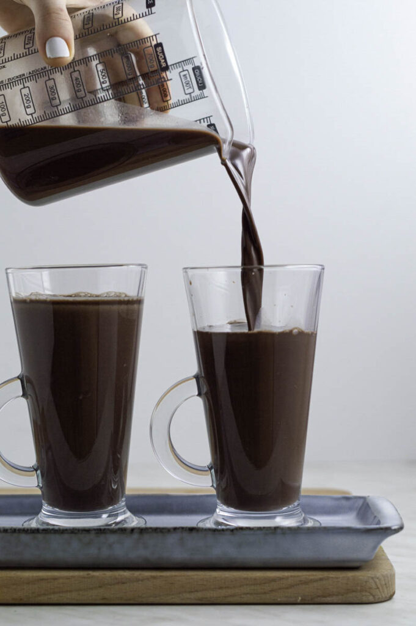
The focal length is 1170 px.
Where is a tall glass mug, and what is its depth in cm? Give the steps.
Pixel: (248, 393)
Edge pixels: (239, 524), (265, 267)
Apparent span = √((265 - 239)² + (524 - 267)²) = 258 px
Actual span ≈ 14.8 cm
Distance from the camera = focal length · actual span / apparent span = 1170 · 14.8 / 258 = 67.1 cm
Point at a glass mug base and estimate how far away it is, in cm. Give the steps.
Pixel: (258, 518)
Edge pixels: (198, 522), (316, 520)
Apparent span = √((316 - 198)² + (522 - 520)²) = 118 px
Actual span ≈ 6.8 cm
Distance from the camera = focal length · actual span / apparent span = 1170 · 6.8 / 118 = 67.4 cm
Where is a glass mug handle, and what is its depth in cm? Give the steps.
Pixel: (165, 435)
Edge pixels: (170, 387), (184, 481)
Apparent span = √((184 - 170)² + (481 - 387)²) = 95 px
Actual span ≈ 5.6 cm
Distance from the camera = focal length · actual span / apparent span = 1170 · 5.6 / 95 = 69.0 cm
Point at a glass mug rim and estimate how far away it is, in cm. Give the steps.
Pixel: (253, 267)
Edge pixels: (182, 268), (323, 266)
Apparent span = √((323 - 182)² + (268 - 266)²) = 141 px
Actual span ≈ 8.0 cm
Distance from the camera = focal length · actual span / apparent span = 1170 · 8.0 / 141 = 66.4 cm
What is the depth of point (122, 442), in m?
0.690
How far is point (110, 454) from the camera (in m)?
0.684
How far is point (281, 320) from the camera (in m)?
0.665
